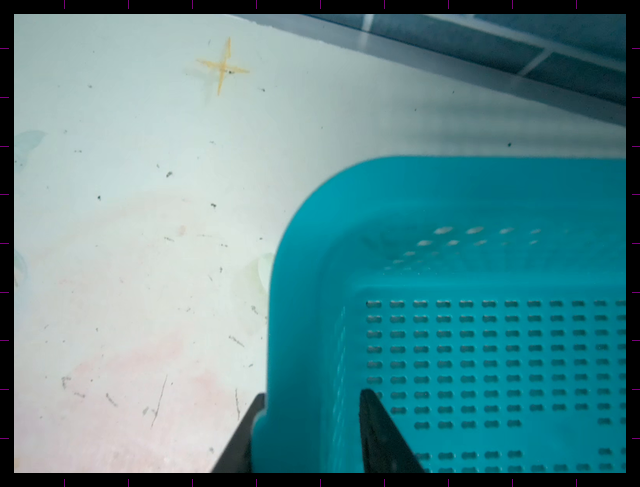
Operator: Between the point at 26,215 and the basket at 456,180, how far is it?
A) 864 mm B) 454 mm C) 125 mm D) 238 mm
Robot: D)
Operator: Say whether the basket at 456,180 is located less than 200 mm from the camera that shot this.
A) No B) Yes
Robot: B)
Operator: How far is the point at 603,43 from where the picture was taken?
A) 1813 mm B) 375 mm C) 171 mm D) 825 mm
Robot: C)
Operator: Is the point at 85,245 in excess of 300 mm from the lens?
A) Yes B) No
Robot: B)
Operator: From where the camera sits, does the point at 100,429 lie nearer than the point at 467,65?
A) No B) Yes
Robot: B)
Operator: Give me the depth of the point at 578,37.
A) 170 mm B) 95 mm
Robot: A)
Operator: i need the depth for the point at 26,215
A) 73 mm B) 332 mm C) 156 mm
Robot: C)
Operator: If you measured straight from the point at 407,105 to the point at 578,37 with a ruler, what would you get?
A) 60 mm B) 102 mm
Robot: B)
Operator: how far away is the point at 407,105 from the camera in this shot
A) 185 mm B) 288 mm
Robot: A)
